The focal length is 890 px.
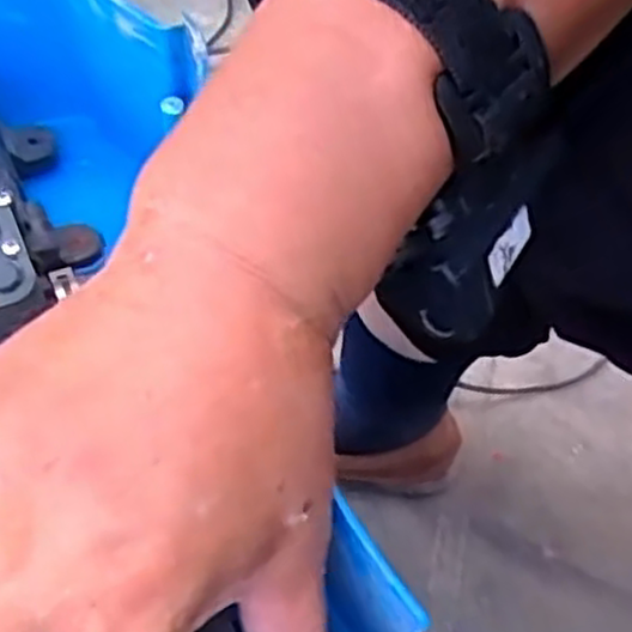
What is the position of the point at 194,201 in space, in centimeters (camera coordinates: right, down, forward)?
(-2.9, -2.6, 22.0)

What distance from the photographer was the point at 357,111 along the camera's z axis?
222mm

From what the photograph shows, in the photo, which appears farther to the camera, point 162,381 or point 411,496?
point 411,496

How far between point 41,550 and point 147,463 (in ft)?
0.098

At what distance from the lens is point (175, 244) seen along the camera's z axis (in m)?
0.217

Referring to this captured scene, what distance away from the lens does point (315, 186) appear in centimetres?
21.7

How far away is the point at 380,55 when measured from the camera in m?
0.226

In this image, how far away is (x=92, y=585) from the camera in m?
0.183

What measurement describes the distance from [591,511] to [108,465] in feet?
1.957

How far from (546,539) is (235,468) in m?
0.550

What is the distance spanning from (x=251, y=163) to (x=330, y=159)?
0.019 meters

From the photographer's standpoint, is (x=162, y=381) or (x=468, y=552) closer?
(x=162, y=381)

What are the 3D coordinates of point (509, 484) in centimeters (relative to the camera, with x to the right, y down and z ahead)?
(15.6, 13.8, 71.1)

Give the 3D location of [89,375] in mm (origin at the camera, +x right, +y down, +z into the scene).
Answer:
(-53, 14, 204)

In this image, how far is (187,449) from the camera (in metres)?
0.196

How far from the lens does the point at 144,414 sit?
0.644 ft

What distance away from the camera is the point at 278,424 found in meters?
0.209

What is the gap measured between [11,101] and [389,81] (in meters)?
0.228

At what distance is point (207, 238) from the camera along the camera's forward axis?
21.5cm

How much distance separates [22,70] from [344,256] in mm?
226

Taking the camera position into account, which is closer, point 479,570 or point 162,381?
point 162,381
